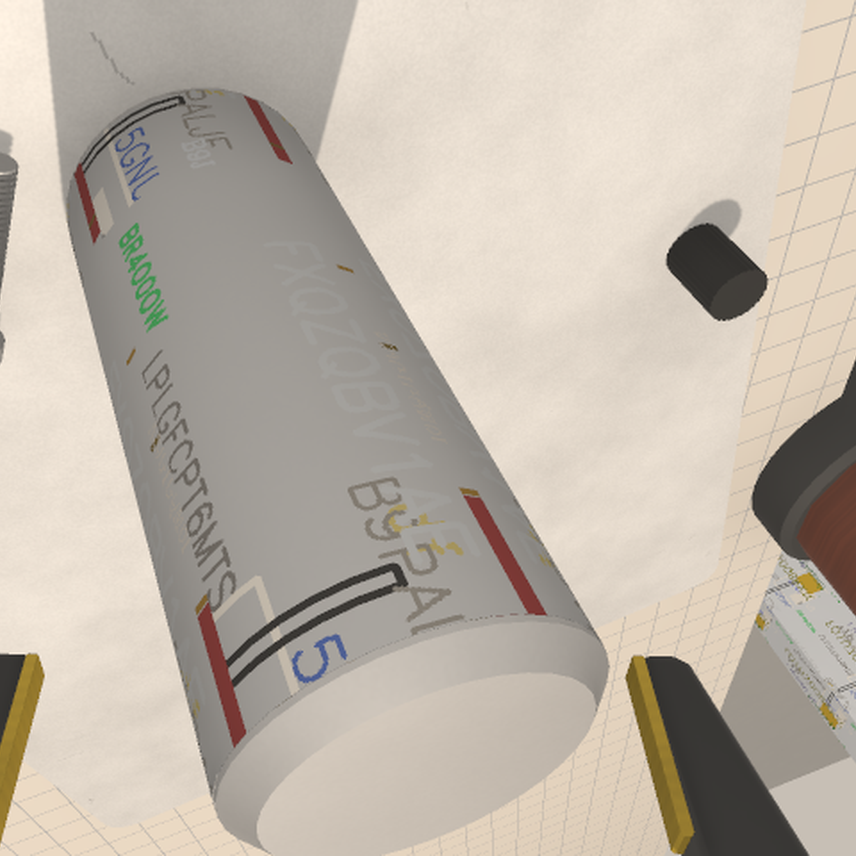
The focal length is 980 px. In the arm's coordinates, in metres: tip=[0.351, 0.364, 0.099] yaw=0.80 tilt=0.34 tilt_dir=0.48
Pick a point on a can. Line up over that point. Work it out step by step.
Can: pixel (314, 500)
Going straight down, the gripper lands at: (160, 202)
Gap right in the image ≈ 0.001 m
Gap up in the image ≈ 0.023 m, ignoring height (the point only appears below the landing spot because of the viewpoint)
Image right, in the arm's axes = (cos(yaw), sin(yaw)) = (cos(0.80), sin(0.80)) = (0.697, 0.717)
Image up, in the arm's axes = (-sin(yaw), cos(yaw)) = (-0.717, 0.697)
Move = gap right · image right + gap up · image up = 0.001 · (0.697, 0.717) + 0.023 · (-0.717, 0.697) = (-0.016, 0.017) m
Target = tip + move = (0.351, 0.364) + (-0.016, 0.017) = (0.335, 0.381) m
Distance to move = √((-0.016)² + 0.017²) = 0.023 m
Already lined up (within 0.02 m)? 0.023 ≥ 0.02, so no
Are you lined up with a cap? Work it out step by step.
Cap: pixel (716, 271)
Going straight down, the gripper lands at: (160, 202)
Gap right in the image ≈ 0.139 m
Gap up in the image ≈ -0.044 m
Image right, in the arm's axes = (cos(yaw), sin(yaw)) = (cos(0.80), sin(0.80)) = (0.697, 0.717)
Image up, in the arm's axes = (-sin(yaw), cos(yaw)) = (-0.717, 0.697)
Move = gap right · image right + gap up · image up = 0.139 · (0.697, 0.717) + (-0.044) · (-0.717, 0.697) = (0.128, 0.069) m
Target = tip + move = (0.351, 0.364) + (0.128, 0.069) = (0.479, 0.433) m
Distance to move = √(0.128² + 0.069²) = 0.145 m
Lined up (within 0.02 m)? 0.145 ≥ 0.02, so no
